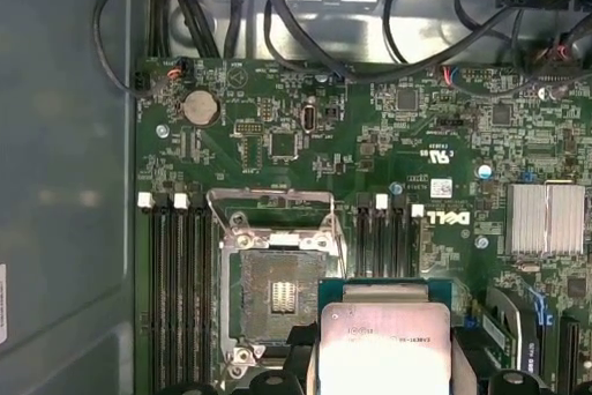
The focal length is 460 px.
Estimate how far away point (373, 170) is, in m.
0.281
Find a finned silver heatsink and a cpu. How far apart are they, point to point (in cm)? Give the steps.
Finned silver heatsink: pixel (546, 218), depth ≈ 27.6 cm
Cpu: pixel (384, 364), depth ≈ 14.6 cm
Offset in the image plane ≈ 11.0 cm
Depth offset = 27.6 - 14.6 = 13.0 cm
Distance = √(offset in the image plane² + depth offset²) = √(11.0² + 13.0²) = 17.0 cm
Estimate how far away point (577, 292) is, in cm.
28.6
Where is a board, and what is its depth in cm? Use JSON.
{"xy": [454, 133], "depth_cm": 28.2}
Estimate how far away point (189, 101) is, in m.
0.270
